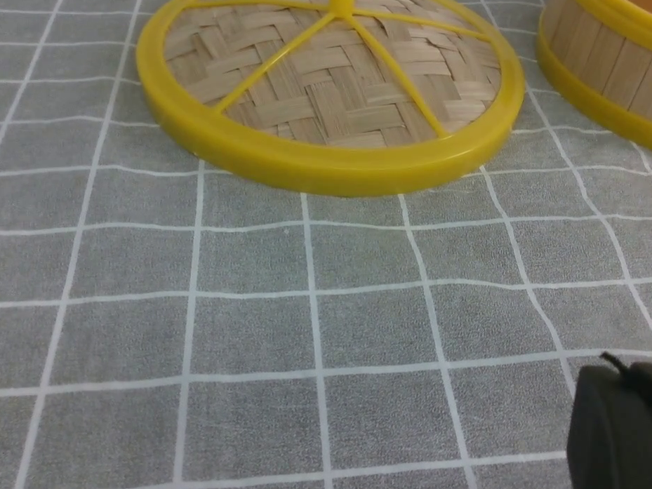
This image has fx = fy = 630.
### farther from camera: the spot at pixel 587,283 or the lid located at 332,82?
The lid located at 332,82.

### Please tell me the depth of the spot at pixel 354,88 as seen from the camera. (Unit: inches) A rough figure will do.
13 inches.

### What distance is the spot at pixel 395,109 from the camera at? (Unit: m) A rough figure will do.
0.32 meters.

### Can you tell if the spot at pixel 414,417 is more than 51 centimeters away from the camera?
No.

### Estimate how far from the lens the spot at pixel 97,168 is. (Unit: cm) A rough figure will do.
30 centimeters.

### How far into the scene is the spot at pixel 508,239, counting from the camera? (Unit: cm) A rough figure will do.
29 centimeters.

